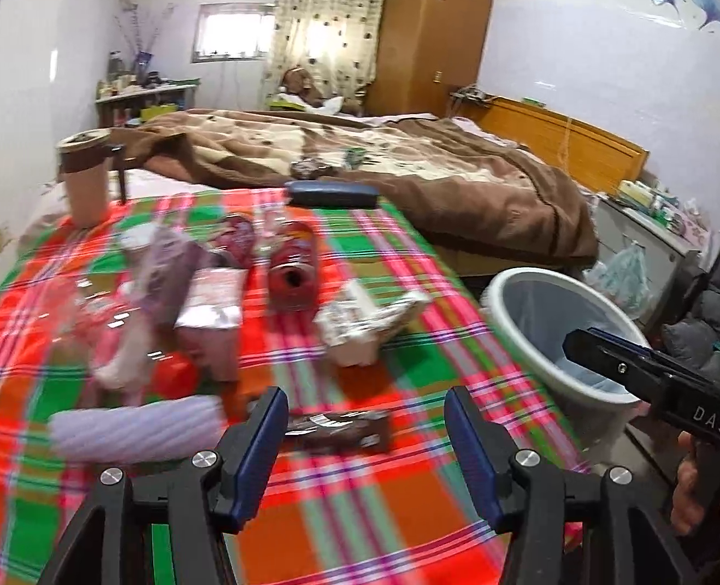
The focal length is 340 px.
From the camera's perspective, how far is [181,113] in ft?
4.338

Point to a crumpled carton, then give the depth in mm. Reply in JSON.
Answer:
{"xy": [367, 321], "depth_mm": 231}

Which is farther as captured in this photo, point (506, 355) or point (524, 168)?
point (524, 168)

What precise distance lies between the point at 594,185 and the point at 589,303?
3.909ft

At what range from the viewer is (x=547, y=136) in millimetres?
1428

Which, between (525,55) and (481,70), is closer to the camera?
(525,55)

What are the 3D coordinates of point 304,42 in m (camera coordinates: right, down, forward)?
(-0.461, -2.010, 2.118)

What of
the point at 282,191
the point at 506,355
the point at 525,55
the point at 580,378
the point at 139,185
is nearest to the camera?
the point at 506,355

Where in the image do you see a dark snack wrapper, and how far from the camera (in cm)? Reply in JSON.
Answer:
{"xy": [340, 428], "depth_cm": 19.0}

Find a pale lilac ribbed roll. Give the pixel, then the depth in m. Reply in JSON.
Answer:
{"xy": [137, 428], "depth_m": 0.139}

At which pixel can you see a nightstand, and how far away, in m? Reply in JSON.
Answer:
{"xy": [640, 234], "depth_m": 0.789}

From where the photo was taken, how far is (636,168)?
3.275ft

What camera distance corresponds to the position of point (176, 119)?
4.172 ft

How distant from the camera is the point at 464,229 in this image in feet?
2.752

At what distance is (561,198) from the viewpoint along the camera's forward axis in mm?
1028

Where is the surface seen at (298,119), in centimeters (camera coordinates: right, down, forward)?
(-33.7, -94.2, 163.3)

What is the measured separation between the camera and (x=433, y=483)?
17.3cm

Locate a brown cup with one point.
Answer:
(83, 185)

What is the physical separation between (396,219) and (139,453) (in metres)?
0.438

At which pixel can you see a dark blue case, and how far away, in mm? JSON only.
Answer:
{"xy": [331, 194], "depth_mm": 489}

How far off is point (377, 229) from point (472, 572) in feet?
1.311

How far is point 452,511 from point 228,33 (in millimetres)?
3046

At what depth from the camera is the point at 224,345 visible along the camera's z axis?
0.194 metres
